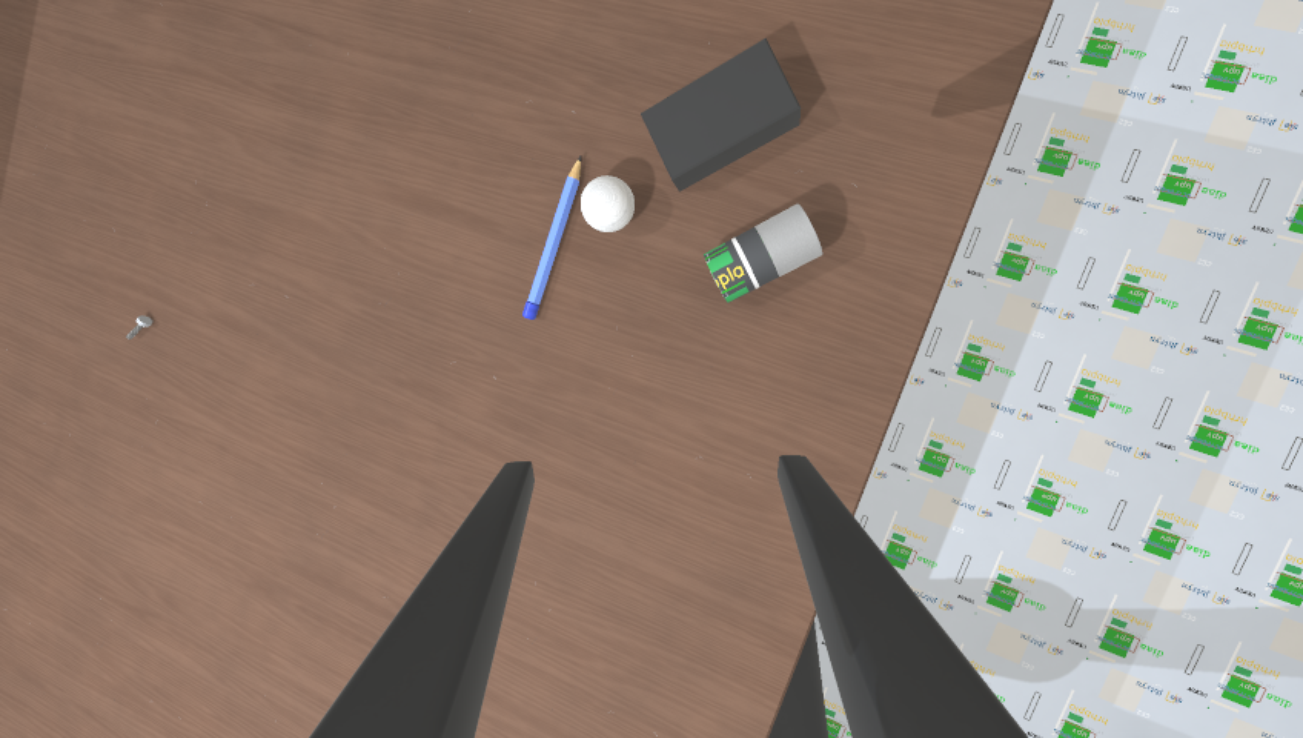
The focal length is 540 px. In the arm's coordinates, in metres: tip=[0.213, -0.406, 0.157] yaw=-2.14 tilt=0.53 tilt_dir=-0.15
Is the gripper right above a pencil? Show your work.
Pencil: at (552, 242)
Where the gripper would land: (731, 397)
Offset right in the picture ≈ -0.115 m
Offset up in the picture ≈ 0.104 m
Picture right, in the arm's axes = (cos(yaw), sin(yaw)) = (cos(-2.14), sin(-2.14)) = (-0.539, -0.842)
Picture up, in the arm's axes = (-sin(yaw), cos(yaw)) = (0.842, -0.539)
Move = offset right × picture right + offset up × picture up = -0.115 × (-0.539, -0.842) + 0.104 × (0.842, -0.539) = (0.150, 0.041) m
Goal = tip + move = (0.213, -0.406) + (0.150, 0.041) = (0.363, -0.365) m
Length of the move = √(0.150² + 0.041²) = 0.156 m
Lined up (within 0.02 m)? 0.156 ≥ 0.02, so no
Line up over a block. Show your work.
Block: at (722, 116)
Where the gripper would land: (731, 397)
Offset right in the picture ≈ 0.000 m
Offset up in the picture ≈ 0.165 m
Picture right, in the arm's axes = (cos(yaw), sin(yaw)) = (cos(-2.14), sin(-2.14)) = (-0.539, -0.842)
Picture up, in the arm's axes = (-sin(yaw), cos(yaw)) = (0.842, -0.539)
Move = offset right × picture right + offset up × picture up = 0.000 × (-0.539, -0.842) + 0.165 × (0.842, -0.539) = (0.139, -0.089) m
Goal = tip + move = (0.213, -0.406) + (0.139, -0.089) = (0.352, -0.495) m
Length of the move = √(0.139² + (-0.089)²) = 0.165 m
Lined up to begin with (within 0.02 m)? 0.165 ≥ 0.02, so no
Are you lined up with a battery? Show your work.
Battery: at (764, 252)
Where the gripper would land: (731, 397)
Offset right in the picture ≈ 0.022 m
Offset up in the picture ≈ 0.084 m
Picture right, in the arm's axes = (cos(yaw), sin(yaw)) = (cos(-2.14), sin(-2.14)) = (-0.539, -0.842)
Picture up, in the arm's axes = (-sin(yaw), cos(yaw)) = (0.842, -0.539)
Move = offset right × picture right + offset up × picture up = 0.022 × (-0.539, -0.842) + 0.084 × (0.842, -0.539) = (0.059, -0.064) m
Goal = tip + move = (0.213, -0.406) + (0.059, -0.064) = (0.272, -0.470) m
Length of the move = √(0.059² + (-0.064)²) = 0.087 m
Lined up (within 0.02 m)? 0.087 ≥ 0.02, so no
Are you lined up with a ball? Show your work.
Ball: at (607, 203)
Where the gripper would land: (731, 397)
Offset right in the picture ≈ -0.069 m
Offset up in the picture ≈ 0.119 m
Picture right, in the arm's axes = (cos(yaw), sin(yaw)) = (cos(-2.14), sin(-2.14)) = (-0.539, -0.842)
Picture up, in the arm's axes = (-sin(yaw), cos(yaw)) = (0.842, -0.539)
Move = offset right × picture right + offset up × picture up = -0.069 × (-0.539, -0.842) + 0.119 × (0.842, -0.539) = (0.137, -0.006) m
Goal = tip + move = (0.213, -0.406) + (0.137, -0.006) = (0.350, -0.412) m
Length of the move = √(0.137² + (-0.006)²) = 0.137 m
Lined up (within 0.02 m)? 0.137 ≥ 0.02, so no
